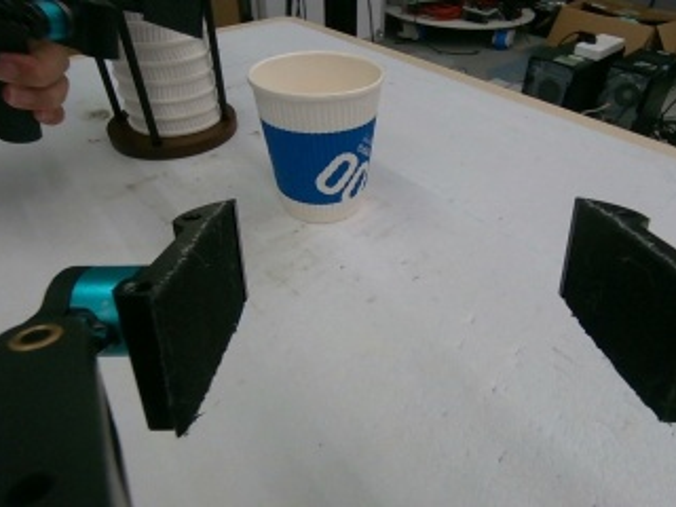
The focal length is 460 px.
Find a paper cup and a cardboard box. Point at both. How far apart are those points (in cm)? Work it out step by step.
Paper cup: pixel (301, 102), depth: about 24.7 cm
Cardboard box: pixel (655, 28), depth: about 210.0 cm
Difference across the image: about 166.6 cm
Depth difference = 210.0 - 24.7 = 185.3 cm
Total distance = sqrt(difference across the image^2 + depth difference^2) = sqrt(166.6^2 + 185.3^2) = 249.2 cm
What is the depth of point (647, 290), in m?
0.08
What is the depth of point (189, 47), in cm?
34.9
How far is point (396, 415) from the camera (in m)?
0.20
